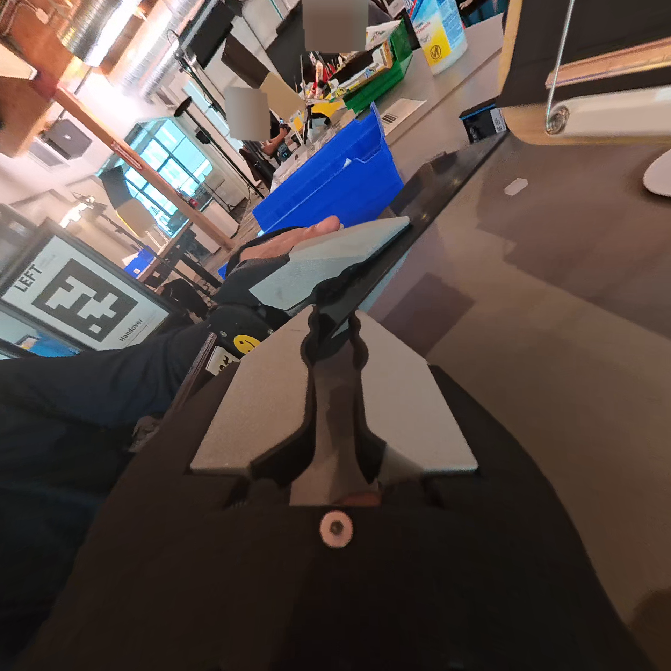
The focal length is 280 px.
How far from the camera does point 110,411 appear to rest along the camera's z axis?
37.2cm

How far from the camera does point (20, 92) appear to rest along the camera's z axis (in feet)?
12.003

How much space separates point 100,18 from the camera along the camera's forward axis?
3.006 metres

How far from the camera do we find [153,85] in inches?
196.32

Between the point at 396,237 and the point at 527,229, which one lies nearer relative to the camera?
the point at 396,237

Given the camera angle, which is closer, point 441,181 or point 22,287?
point 441,181

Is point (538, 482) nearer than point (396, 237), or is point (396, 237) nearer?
point (538, 482)

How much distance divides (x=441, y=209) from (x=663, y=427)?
0.452 feet

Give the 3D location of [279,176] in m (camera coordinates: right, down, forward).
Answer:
(-0.276, -0.778, 1.379)

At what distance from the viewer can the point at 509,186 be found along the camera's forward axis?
0.277 m

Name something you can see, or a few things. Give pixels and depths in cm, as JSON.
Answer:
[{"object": "tabletop", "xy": [545, 327], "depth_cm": 18.1}, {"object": "thin black plate", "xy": [402, 248], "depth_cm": 13.6}, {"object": "blue bin", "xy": [326, 192], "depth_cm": 32.4}]

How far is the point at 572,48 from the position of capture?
0.143m

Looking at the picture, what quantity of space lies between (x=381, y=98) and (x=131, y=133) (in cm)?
602.6

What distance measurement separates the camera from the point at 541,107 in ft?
0.548

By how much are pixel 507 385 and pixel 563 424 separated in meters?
0.034

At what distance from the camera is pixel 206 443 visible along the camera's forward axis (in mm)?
68

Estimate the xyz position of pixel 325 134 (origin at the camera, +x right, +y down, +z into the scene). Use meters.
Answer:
(-0.045, -0.868, 1.217)

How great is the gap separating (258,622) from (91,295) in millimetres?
847
